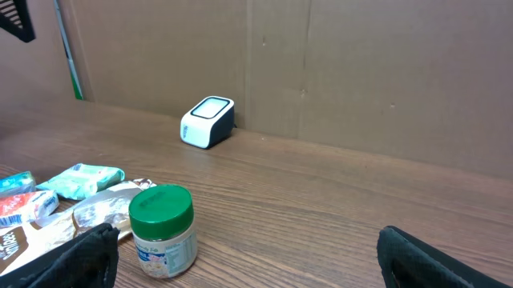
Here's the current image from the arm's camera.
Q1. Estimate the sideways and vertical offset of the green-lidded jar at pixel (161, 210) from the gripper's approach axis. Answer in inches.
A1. left: 4 / down: 4

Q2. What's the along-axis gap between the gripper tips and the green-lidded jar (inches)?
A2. 6

